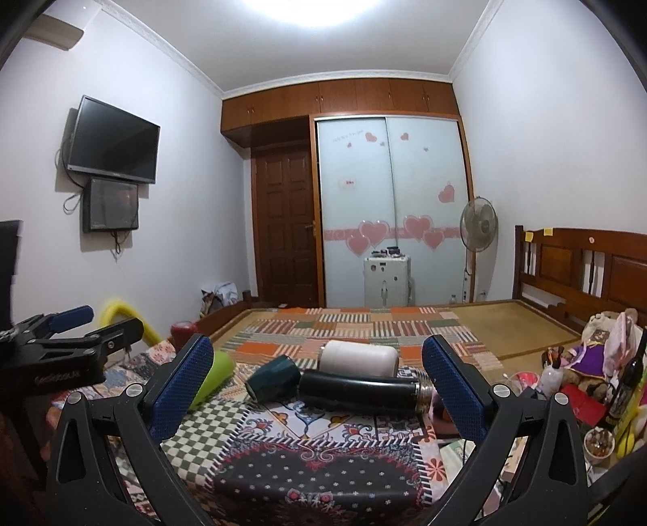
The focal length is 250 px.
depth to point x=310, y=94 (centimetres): 207.8
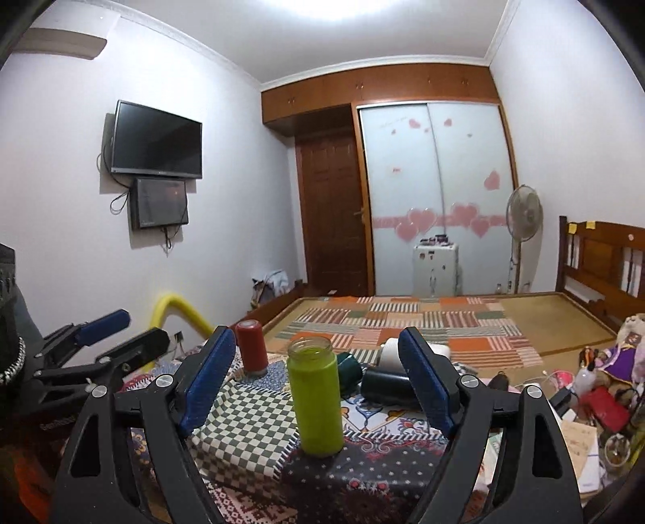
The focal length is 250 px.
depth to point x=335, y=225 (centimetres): 295.3
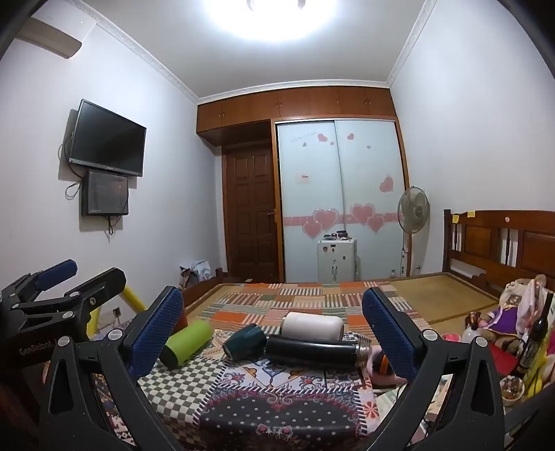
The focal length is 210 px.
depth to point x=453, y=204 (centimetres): 119.8
